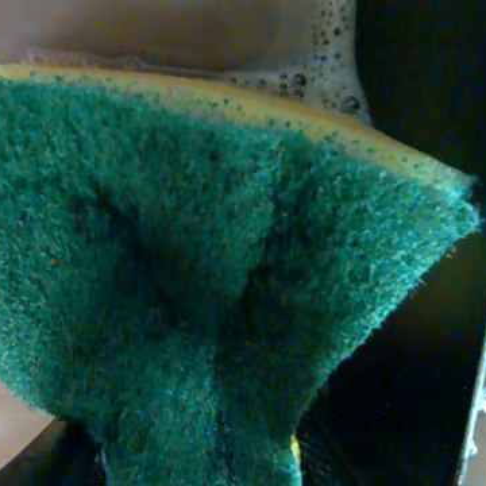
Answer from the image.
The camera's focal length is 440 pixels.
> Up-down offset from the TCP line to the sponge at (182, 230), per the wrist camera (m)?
up 0.047 m
